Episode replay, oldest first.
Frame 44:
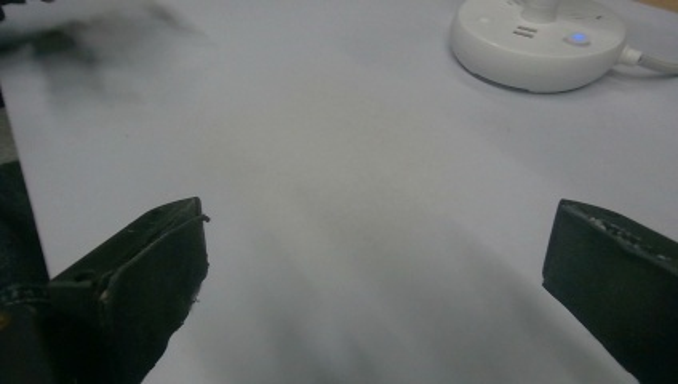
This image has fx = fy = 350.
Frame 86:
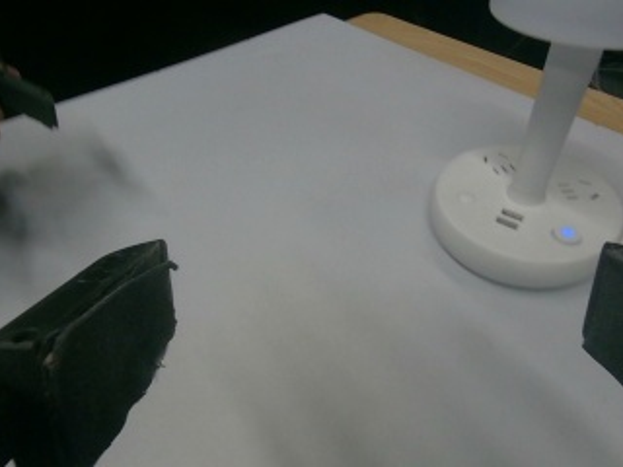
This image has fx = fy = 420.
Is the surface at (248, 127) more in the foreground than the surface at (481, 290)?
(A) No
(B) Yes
A

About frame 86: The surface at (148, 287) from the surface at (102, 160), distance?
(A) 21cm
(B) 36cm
B

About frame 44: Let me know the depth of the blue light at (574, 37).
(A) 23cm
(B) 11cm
A

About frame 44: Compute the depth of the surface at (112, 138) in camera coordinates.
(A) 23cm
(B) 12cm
A

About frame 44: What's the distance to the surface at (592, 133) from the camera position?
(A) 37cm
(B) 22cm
B

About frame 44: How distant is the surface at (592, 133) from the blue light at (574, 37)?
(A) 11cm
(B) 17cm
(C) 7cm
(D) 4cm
C

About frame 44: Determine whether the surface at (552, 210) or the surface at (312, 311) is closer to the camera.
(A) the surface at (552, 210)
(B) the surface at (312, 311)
B

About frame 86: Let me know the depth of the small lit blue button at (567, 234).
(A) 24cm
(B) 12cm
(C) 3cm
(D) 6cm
A

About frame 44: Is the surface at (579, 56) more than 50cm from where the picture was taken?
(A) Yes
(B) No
B

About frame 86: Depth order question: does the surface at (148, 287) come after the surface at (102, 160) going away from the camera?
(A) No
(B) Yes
A

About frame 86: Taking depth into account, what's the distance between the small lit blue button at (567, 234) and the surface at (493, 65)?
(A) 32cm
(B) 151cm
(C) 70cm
A

